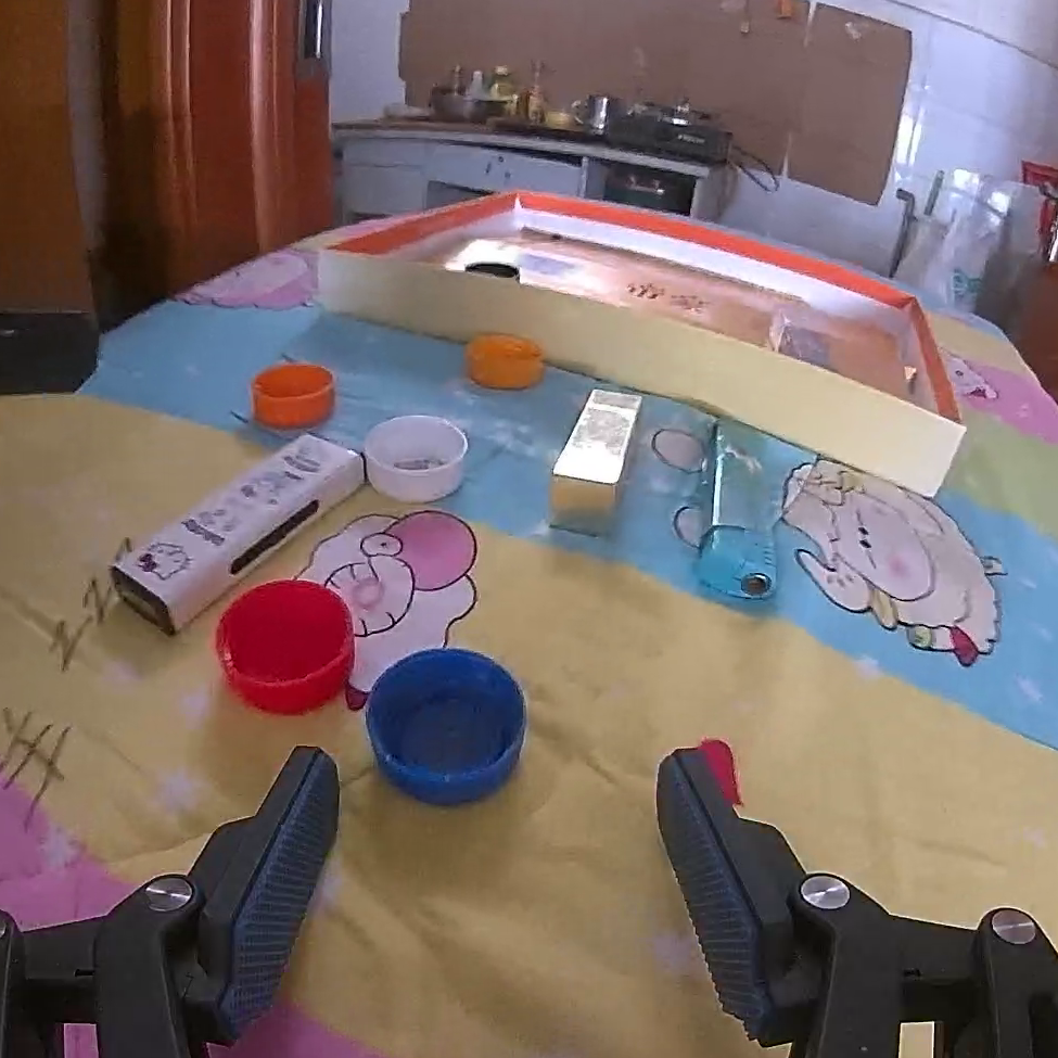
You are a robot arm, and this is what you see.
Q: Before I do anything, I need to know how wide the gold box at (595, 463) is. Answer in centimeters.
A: 1.9 centimeters
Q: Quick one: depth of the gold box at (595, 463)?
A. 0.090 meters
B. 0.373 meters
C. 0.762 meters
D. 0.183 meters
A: D. 0.183 meters
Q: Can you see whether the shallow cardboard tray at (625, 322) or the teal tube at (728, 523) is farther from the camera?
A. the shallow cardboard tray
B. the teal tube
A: A. the shallow cardboard tray
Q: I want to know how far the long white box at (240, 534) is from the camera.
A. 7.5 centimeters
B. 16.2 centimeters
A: B. 16.2 centimeters
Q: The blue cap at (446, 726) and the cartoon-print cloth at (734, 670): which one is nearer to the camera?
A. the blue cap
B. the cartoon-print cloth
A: A. the blue cap
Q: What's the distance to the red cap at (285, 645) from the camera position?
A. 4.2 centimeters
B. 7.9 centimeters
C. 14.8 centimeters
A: C. 14.8 centimeters
